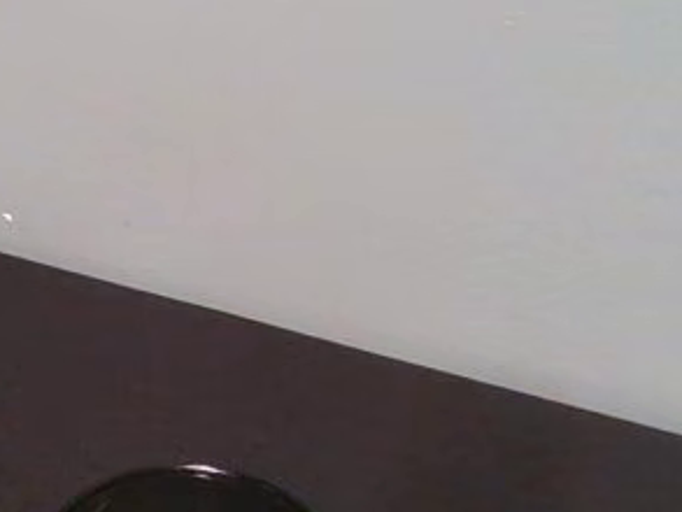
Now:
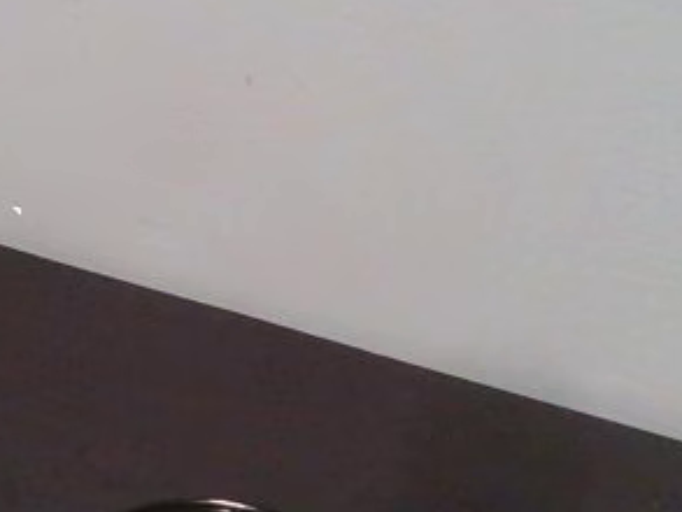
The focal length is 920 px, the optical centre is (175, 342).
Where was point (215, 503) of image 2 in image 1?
[192, 469]
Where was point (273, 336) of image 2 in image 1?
[250, 331]
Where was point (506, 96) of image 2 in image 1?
[460, 102]
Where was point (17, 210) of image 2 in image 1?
[8, 217]
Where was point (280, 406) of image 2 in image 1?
[256, 394]
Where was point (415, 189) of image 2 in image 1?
[380, 190]
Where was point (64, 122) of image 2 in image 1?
[51, 132]
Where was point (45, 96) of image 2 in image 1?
[33, 108]
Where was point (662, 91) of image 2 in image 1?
[600, 96]
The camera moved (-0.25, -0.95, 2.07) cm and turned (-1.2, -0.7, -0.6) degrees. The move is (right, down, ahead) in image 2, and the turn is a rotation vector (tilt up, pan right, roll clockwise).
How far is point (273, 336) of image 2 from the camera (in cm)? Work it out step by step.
In image 1: (250, 331)
Lens distortion: small
With the camera's turn undone = (250, 331) rotated by (1.2, 0.7, 0.6) degrees = (262, 313)
Disparity in y = 313 − 336 = -23 px
Pixels from centre = 313 − 342 = -29 px
Depth = (focal length × move down − pixels from centre × move ahead) ÷ disparity = (920 × (-0.95) − (-29) × 2.07) ÷ (-23) = (-874 − (-60.03)) ÷ (-23) = -813.97 ÷ (-23) = 35.4 cm
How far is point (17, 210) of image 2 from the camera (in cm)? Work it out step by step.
In image 1: (8, 217)
Lens distortion: small
With the camera's turn undone = (8, 217) rotated by (1.2, 0.7, 0.6) degrees = (21, 196)
Disparity in y = 196 − 210 = -14 px
Pixels from centre = 196 − 342 = -146 px
Depth = (focal length × move down − pixels from centre × move ahead) ÷ disparity = (920 × (-0.95) − (-146) × 2.07) ÷ (-14) = (-874 − (-302.22)) ÷ (-14) = -571.78 ÷ (-14) = 40.8 cm
